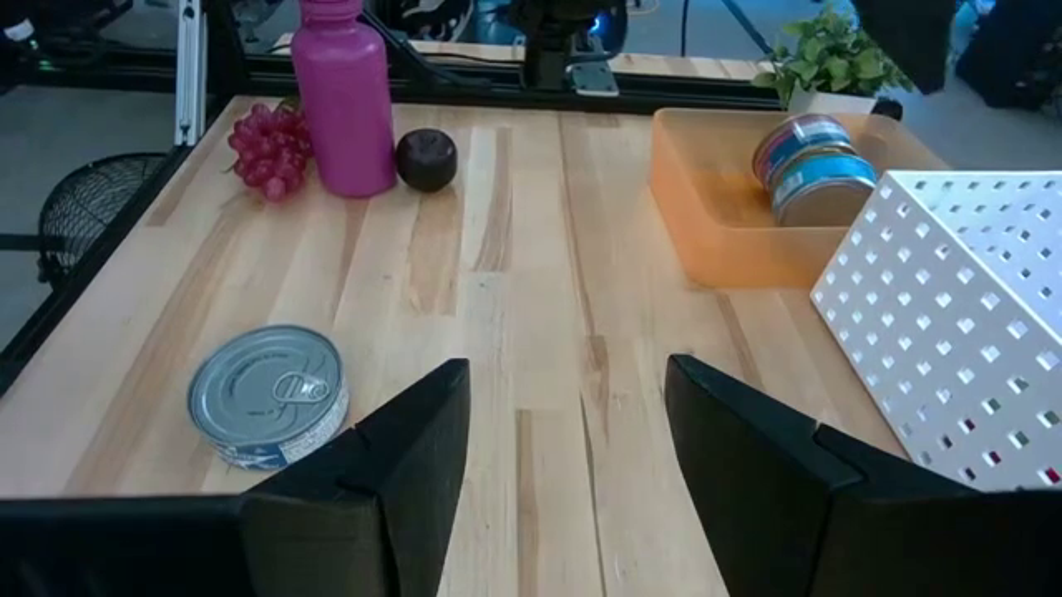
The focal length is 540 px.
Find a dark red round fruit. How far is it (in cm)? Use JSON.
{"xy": [425, 151], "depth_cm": 48.0}
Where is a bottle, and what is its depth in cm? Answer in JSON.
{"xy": [337, 47], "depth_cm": 40.7}
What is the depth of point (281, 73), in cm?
62.6
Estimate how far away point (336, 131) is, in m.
0.448
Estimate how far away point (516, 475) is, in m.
0.319
